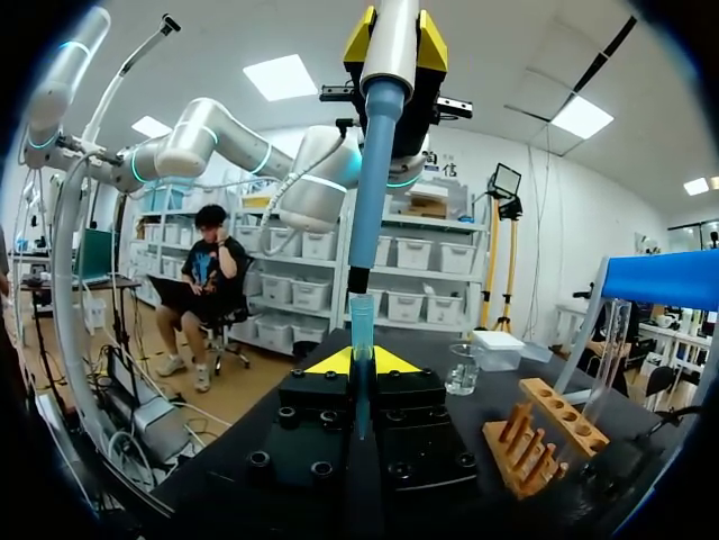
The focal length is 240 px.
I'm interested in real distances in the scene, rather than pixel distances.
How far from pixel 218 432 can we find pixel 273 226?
2.081m

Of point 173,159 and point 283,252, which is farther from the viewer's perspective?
point 283,252

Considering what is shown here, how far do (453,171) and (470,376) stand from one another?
2395 mm

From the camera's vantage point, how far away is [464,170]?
2270 millimetres

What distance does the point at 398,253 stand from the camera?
1.844 m

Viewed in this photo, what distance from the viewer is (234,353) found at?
1723mm

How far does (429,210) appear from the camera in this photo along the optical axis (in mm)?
2028

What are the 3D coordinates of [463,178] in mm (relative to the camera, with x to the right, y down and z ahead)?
(1062, -900, 2269)

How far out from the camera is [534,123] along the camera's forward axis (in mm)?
1715

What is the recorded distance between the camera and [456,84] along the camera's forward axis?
157.9cm

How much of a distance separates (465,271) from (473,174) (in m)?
1.183

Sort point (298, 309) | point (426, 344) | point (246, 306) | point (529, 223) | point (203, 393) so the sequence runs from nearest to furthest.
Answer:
point (426, 344) < point (203, 393) < point (246, 306) < point (298, 309) < point (529, 223)

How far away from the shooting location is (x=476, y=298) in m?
2.094

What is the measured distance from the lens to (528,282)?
2096 mm

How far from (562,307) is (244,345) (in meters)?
3.245

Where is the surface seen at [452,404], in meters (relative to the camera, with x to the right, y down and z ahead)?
(0.146, 0.235, 0.323)

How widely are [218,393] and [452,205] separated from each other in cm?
261.6

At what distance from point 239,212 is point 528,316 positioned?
126.43 inches

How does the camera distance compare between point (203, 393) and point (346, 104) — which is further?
point (346, 104)

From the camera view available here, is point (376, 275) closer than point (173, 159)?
No

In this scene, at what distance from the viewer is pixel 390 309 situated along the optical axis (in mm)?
1806

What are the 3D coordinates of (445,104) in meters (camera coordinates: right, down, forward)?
(0.069, -0.134, 0.160)

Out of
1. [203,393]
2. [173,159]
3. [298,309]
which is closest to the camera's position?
[173,159]
